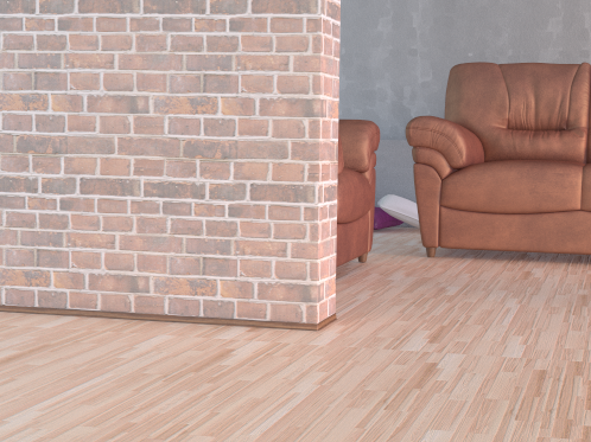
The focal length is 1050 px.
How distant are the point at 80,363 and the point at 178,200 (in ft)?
2.24

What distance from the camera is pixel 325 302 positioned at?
10.1 ft

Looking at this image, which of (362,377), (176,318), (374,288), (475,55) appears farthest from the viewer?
(475,55)

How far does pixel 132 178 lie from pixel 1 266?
0.51m

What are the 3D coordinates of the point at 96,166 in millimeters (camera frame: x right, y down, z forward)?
(-577, -159, 3165)

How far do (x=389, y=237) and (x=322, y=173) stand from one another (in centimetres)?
284

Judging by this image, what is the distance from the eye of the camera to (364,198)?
4348mm

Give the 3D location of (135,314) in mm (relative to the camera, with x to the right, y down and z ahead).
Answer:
(-467, 277, 3161)

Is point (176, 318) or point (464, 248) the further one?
point (464, 248)

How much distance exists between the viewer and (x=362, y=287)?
3867 mm

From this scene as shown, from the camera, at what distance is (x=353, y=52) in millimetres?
6636

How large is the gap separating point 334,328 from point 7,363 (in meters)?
0.92

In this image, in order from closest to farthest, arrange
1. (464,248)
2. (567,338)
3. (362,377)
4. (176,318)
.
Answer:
(362,377), (567,338), (176,318), (464,248)

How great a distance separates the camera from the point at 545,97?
5304mm

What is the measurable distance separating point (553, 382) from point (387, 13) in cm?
450

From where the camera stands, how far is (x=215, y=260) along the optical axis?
10.1ft

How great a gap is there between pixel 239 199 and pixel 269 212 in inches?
3.9

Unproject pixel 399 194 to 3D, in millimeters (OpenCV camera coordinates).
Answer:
(638, -160, 6440)

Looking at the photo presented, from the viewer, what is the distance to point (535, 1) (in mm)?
6282

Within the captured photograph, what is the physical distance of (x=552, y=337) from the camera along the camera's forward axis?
2.92 m

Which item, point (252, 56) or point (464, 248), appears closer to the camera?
point (252, 56)

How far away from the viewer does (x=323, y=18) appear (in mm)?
2944

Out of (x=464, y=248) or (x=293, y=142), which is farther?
(x=464, y=248)
